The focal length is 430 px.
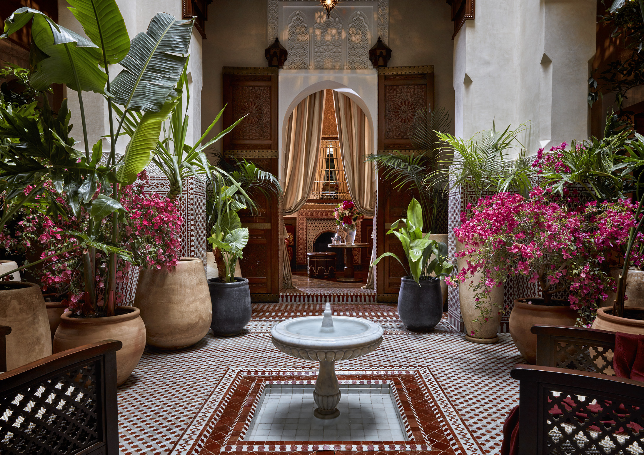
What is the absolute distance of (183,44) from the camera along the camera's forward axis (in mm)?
2771

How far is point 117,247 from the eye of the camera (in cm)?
273

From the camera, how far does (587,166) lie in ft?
10.5

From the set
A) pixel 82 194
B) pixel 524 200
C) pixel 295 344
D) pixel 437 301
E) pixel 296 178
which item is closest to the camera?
pixel 82 194

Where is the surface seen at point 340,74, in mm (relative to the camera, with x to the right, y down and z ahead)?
(274, -2217, 6238)

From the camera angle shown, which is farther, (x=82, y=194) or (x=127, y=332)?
(x=127, y=332)

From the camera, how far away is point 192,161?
4.15 meters

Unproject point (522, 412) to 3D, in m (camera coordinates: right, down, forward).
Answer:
(0.69, 0.64, 1.48)

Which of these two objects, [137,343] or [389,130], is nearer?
[137,343]

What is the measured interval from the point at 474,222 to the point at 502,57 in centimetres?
258

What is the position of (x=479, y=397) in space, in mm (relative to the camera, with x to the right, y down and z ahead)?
(1057, 1141, 2891)

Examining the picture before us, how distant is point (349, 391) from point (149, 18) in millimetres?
4381

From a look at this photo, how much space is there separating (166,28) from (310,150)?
5.05 m

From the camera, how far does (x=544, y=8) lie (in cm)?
410

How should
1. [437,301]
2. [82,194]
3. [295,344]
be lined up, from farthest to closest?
[437,301] > [295,344] > [82,194]

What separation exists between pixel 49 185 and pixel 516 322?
3.56 metres

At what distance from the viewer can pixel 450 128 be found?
6148 mm

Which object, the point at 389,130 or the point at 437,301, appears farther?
the point at 389,130

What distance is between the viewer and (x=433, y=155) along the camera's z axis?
5.83 metres

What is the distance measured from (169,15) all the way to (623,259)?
4350 mm

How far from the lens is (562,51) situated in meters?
4.07

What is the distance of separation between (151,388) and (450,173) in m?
3.30

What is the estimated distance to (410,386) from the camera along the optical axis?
3.04 m
